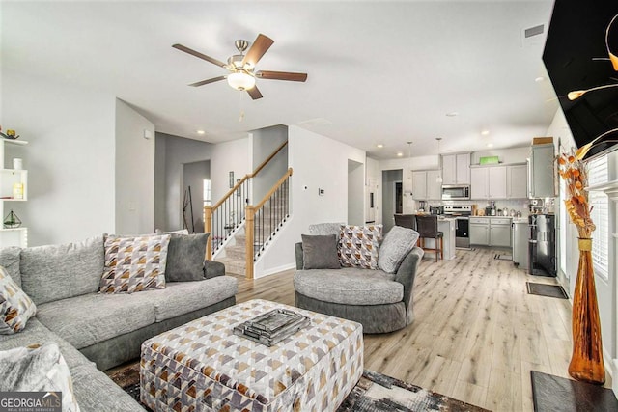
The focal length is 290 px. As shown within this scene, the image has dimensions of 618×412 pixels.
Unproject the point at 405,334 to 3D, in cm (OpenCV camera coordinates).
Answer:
(88, 117, 268)

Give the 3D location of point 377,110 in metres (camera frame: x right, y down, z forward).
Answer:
(1.06, -1.48, 4.55)

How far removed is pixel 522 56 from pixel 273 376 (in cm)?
353

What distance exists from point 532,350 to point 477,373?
28.6 inches

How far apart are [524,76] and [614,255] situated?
7.63 feet

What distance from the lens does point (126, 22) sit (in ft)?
7.77

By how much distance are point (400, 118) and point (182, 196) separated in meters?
5.87

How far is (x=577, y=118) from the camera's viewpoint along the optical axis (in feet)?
5.97

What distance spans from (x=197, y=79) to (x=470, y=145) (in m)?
6.42

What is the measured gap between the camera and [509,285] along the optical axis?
14.2 ft

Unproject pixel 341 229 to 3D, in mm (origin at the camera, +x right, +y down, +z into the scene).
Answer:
(390, 279, 3527)

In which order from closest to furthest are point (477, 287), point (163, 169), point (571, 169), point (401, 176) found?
point (571, 169), point (477, 287), point (163, 169), point (401, 176)

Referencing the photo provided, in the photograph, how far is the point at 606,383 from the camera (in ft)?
6.40

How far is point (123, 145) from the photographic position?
4.19 m

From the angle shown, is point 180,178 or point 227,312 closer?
point 227,312

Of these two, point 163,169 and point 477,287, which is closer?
point 477,287

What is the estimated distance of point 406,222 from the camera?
626 centimetres

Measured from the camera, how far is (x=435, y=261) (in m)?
6.02

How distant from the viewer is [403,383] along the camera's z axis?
1916mm

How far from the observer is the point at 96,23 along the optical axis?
2.39 metres

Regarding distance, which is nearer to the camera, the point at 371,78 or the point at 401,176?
the point at 371,78

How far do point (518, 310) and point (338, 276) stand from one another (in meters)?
2.18

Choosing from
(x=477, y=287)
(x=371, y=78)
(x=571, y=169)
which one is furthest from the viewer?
(x=477, y=287)
